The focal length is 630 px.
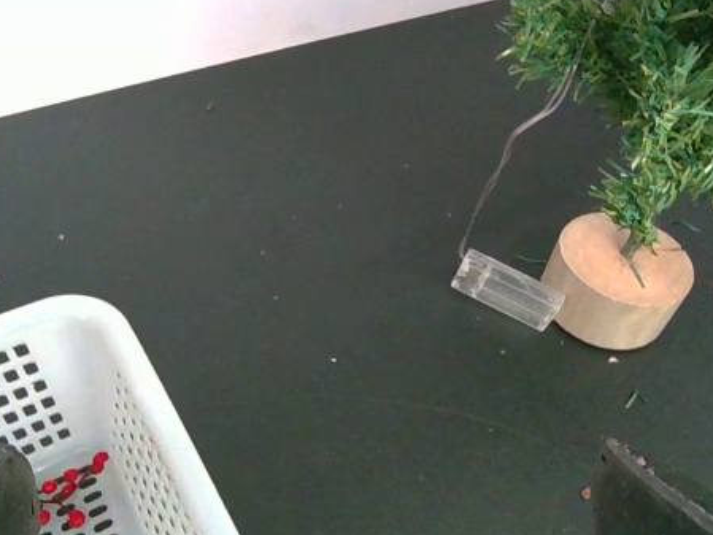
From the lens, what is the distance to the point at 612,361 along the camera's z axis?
46.0cm

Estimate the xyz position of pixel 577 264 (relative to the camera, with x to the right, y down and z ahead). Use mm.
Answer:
(156, -2, 452)

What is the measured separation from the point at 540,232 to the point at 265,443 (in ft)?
0.973

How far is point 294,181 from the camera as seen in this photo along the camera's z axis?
555mm

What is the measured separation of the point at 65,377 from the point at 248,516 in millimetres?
133

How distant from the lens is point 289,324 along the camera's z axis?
0.453m

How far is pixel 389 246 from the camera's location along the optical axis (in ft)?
1.683

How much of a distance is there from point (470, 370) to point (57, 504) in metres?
0.277

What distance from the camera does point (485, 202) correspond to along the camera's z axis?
558 mm

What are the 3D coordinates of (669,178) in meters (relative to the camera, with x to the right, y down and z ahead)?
(0.160, -0.046, 0.329)

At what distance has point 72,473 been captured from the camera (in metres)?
0.336

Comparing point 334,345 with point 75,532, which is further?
point 334,345

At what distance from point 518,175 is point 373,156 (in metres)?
0.135

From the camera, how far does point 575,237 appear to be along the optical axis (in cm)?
46.9

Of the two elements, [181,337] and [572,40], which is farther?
[181,337]

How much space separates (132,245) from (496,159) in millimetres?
342

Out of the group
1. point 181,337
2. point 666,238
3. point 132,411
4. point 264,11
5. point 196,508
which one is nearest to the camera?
point 196,508

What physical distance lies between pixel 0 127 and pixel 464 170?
442 mm

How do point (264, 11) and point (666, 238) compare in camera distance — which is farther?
point (264, 11)

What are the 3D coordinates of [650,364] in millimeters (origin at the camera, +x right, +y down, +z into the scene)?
(212, 70, 462)

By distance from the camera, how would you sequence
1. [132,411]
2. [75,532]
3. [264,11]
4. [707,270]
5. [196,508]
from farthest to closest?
[264,11] > [707,270] > [75,532] > [132,411] > [196,508]

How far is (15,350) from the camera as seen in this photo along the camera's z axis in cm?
32.2

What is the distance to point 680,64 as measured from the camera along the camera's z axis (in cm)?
29.1
